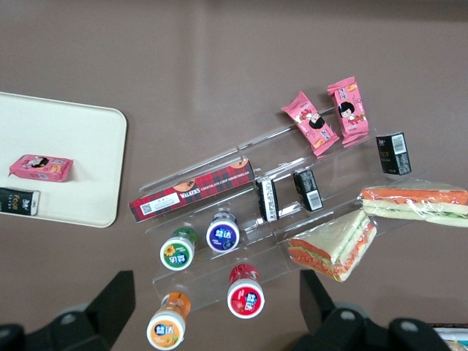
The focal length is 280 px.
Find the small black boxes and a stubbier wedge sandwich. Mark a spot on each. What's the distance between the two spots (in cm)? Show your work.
Small black boxes: pixel (393, 153), depth ≈ 48.8 cm
Stubbier wedge sandwich: pixel (333, 247), depth ≈ 39.6 cm
Gap in the image plane ≈ 19.6 cm
Depth gap = 48.8 − 39.6 = 9.2 cm
Distance = √(gap in the image plane² + depth gap²) = √(19.6² + 9.2²) = 21.7 cm
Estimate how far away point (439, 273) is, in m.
0.649
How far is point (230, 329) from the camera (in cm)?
65.7
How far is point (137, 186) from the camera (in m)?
0.631
